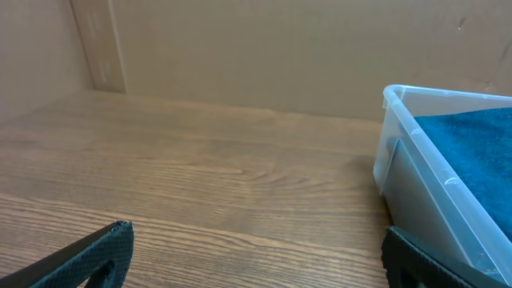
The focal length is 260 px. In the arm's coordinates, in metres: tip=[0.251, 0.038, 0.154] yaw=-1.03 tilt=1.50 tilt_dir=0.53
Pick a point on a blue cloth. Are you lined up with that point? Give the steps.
Blue cloth: pixel (470, 135)
Where the gripper would land, going straight down: below the image
Gap right in the image ~ 0.241 m
Gap up in the image ~ 0.187 m
Image right, in the arm's axes = (cos(yaw), sin(yaw)) = (cos(-1.03), sin(-1.03)) = (0.515, -0.857)
Image up, in the arm's axes = (-sin(yaw), cos(yaw)) = (0.857, 0.515)
Move = gap right * image right + gap up * image up = 0.241 * (0.515, -0.857) + 0.187 * (0.857, 0.515) = (0.284, -0.110) m
New position = tip + move = (0.251, 0.038) + (0.284, -0.110) = (0.535, -0.072) m
Distance to move = sqrt(0.284**2 + (-0.110)**2) = 0.305 m
Lined up (within 0.02 m)? 0.305 >= 0.02, so no
